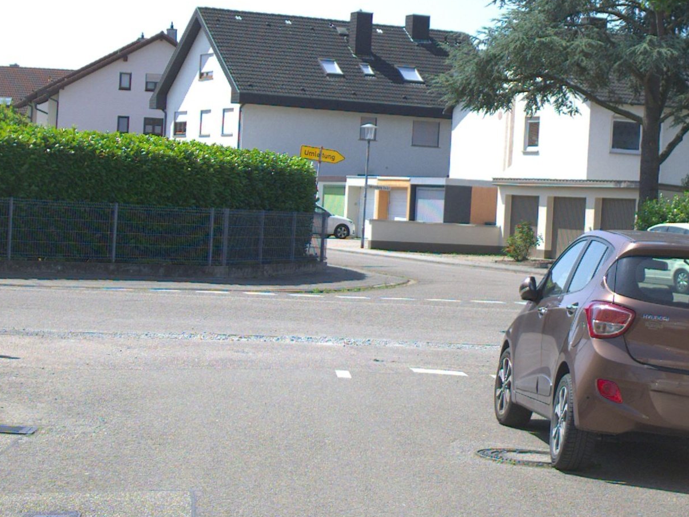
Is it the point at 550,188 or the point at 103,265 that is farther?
the point at 550,188

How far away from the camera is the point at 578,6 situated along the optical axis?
55410 mm

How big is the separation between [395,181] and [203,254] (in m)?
42.8

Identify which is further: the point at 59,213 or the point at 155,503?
the point at 59,213

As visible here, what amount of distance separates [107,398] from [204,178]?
20515 mm

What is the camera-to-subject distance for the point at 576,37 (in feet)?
177

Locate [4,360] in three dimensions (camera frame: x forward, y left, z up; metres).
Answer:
(18.06, 3.15, -0.94)

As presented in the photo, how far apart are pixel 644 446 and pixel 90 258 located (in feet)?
76.0

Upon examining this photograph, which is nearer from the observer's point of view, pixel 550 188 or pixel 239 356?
pixel 239 356

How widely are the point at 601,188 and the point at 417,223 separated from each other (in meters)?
6.91

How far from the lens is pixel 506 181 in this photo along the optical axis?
73.9 m

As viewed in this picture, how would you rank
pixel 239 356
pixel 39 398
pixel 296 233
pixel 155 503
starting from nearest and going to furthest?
pixel 155 503 < pixel 39 398 < pixel 239 356 < pixel 296 233

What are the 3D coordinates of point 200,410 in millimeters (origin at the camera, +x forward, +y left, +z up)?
(14500, 1068, -1116)

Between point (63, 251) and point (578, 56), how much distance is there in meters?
25.8

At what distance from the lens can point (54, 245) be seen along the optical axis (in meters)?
33.9

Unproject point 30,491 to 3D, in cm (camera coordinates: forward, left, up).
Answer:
(1029, 165, -122)

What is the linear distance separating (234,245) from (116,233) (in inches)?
124

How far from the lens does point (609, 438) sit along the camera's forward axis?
11.6m

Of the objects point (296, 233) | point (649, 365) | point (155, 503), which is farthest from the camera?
point (296, 233)

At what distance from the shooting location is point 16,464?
1131 centimetres

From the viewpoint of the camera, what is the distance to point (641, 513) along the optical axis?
1070 cm

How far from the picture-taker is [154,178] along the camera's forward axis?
35.1 m

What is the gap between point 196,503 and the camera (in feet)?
32.5
